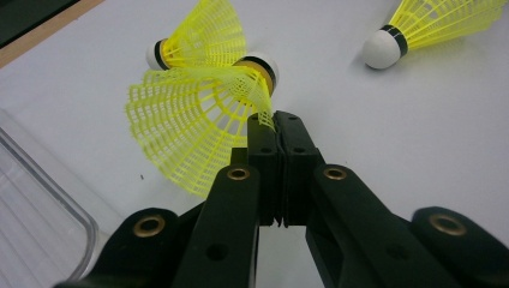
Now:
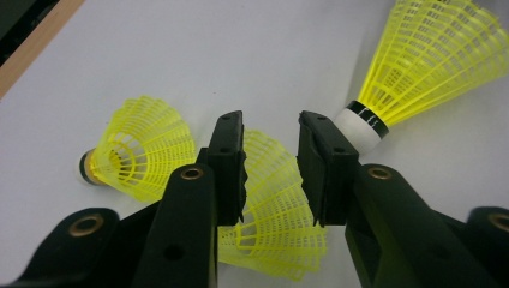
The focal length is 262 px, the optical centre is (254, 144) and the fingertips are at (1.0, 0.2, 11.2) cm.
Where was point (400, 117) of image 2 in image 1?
[420, 43]
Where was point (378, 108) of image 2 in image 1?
[406, 33]
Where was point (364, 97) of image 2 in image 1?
[396, 23]
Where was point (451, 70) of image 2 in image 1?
[465, 13]
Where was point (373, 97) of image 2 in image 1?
[404, 24]
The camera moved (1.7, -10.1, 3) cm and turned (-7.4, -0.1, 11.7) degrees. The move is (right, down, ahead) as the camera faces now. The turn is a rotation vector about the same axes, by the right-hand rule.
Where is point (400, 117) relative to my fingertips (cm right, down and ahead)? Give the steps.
Same point in image 1: (420, 43)
Lens distortion: small
Corrected for the turn = (420, 43) rotated by (7.4, 0.1, -11.7) degrees = (403, -33)
Parallax in y = -33 - 117 = -150 px
Pixels from centre = -33 - 144 = -177 px
Depth = (focal length × move down - pixels from centre × move ahead) / parallax = (262 × (-10.1) - (-177) × 3) / (-150) = (-2646.2 - (-531)) / (-150) = -2115.2 / (-150) = 14.1 cm
Right of the camera = (x - centre x) × depth / focal length = (400 - 254) × 14.1 / 262 = 7.9 cm
Down from the camera = (y - centre y) × depth / focal length = (117 - 144) × 14.1 / 262 = -1.5 cm
Offset = (right, down, depth) - fingertips = (7.9, -1.5, 14.1) - (1.0, 0.2, 11.2) = (6.9, -1.7, 2.9) cm
Between the fingers? no
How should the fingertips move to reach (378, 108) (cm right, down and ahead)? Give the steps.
Same point in image 1: (406, 33)
Lens distortion: small
Corrected for the turn = (406, 33) rotated by (7.4, 0.1, -11.7) degrees = (387, -41)
Parallax in y = -41 - 108 = -149 px
Pixels from centre = -41 - 144 = -185 px
Depth = (focal length × move down - pixels from centre × move ahead) / parallax = (262 × (-10.1) - (-185) × 3) / (-149) = (-2646.2 - (-555)) / (-149) = -2091.2 / (-149) = 14.0 cm
Right of the camera = (x - centre x) × depth / focal length = (378 - 254) × 14.0 / 262 = 6.6 cm
Down from the camera = (y - centre y) × depth / focal length = (108 - 144) × 14.0 / 262 = -1.9 cm
Offset = (right, down, depth) - fingertips = (6.6, -1.9, 14.0) - (1.0, 0.2, 11.2) = (5.6, -2.1, 2.8) cm
Between the fingers? no
